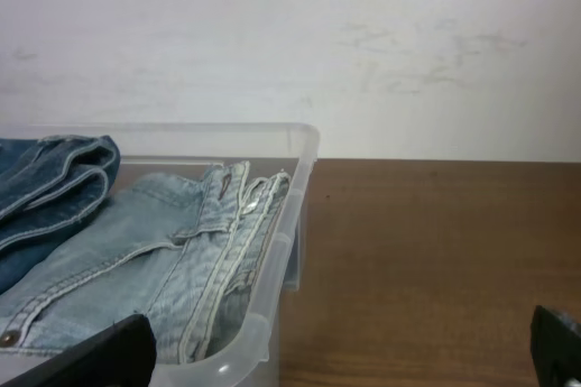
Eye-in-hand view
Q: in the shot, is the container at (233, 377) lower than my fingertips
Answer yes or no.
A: yes
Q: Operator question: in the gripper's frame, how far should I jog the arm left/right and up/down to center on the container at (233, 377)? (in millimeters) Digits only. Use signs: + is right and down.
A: -32, 37
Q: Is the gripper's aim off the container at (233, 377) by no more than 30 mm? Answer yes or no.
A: no
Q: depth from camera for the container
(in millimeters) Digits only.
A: 126
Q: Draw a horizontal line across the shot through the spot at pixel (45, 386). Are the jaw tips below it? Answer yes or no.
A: no
